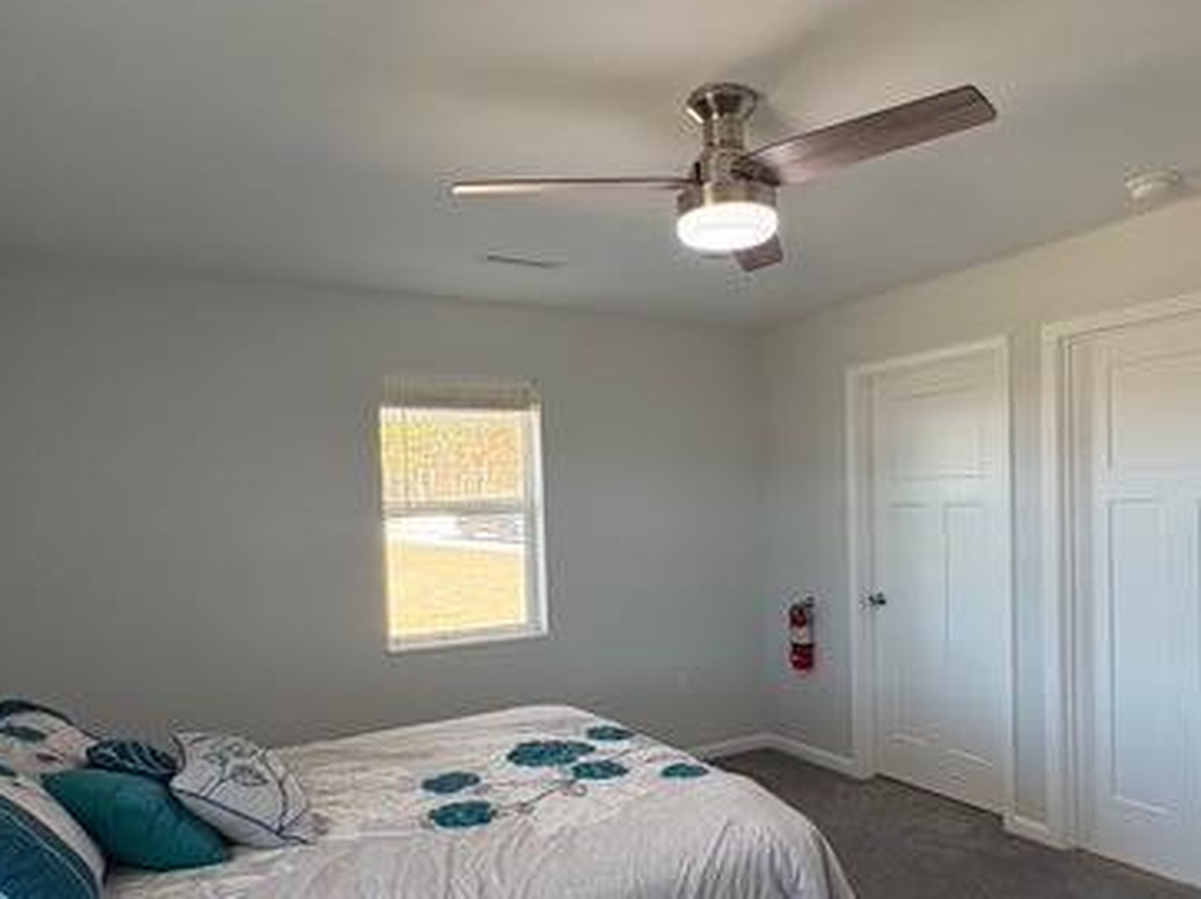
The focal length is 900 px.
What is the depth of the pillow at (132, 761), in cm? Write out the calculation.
Endpoints: (88, 748), (178, 769)
Physical span ≈ 23.5 cm
Span in the image = √((178 − 88)² + (769 − 748)²) = 92 px
Depth = focal length × physical span ÷ span in the image = 900 × 23.5 ÷ 92 = 229.9 cm
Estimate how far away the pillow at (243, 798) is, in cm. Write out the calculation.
Endpoints: (171, 790), (304, 790)
Physical span ≈ 32.0 cm
Span in the image = 304 − 171 = 133 px
Depth = focal length × physical span ÷ span in the image = 900 × 32.0 ÷ 133 = 216.5 cm
